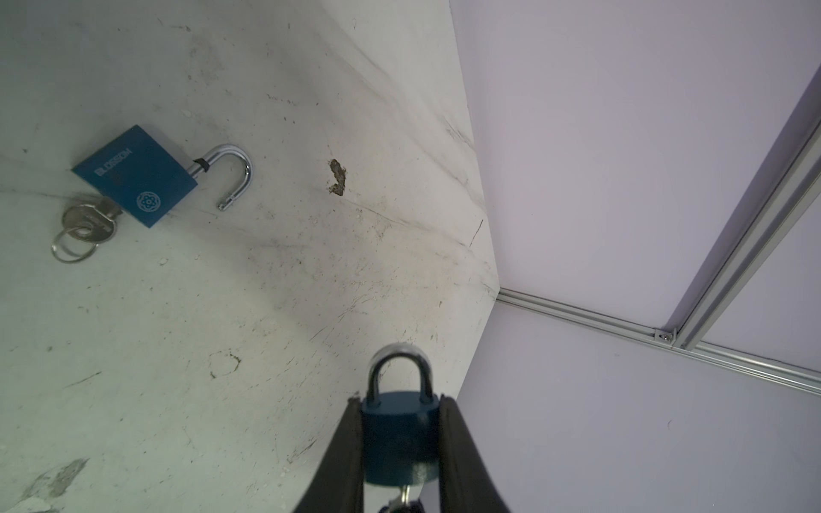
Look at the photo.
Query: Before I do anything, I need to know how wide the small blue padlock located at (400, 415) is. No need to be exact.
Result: About 0.02 m.
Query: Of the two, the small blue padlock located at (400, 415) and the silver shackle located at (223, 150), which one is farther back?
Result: The silver shackle.
